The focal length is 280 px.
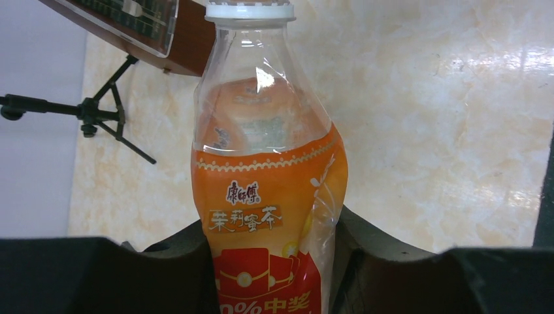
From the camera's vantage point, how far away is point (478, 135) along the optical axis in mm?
255

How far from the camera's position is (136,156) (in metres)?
0.470

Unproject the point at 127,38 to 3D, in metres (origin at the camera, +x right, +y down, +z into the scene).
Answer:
(-0.174, -0.135, 0.317)

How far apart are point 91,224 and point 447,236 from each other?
1.894ft

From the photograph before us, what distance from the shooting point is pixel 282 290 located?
0.087 meters

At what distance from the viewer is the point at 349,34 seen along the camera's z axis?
0.311m

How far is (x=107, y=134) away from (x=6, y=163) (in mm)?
161

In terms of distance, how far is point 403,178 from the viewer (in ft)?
0.928

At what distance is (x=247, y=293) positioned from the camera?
8.5 cm

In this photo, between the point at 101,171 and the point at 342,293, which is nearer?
the point at 342,293

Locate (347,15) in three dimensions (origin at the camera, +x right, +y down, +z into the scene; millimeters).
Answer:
(74, -157, 312)

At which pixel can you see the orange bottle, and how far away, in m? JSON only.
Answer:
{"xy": [264, 196], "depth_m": 0.082}

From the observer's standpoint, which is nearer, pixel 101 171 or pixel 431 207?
pixel 431 207

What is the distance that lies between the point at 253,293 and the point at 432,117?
255mm

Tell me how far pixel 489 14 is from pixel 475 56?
0.124 feet

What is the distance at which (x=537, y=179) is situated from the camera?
0.773 ft

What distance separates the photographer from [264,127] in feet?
0.283

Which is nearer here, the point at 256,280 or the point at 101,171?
the point at 256,280
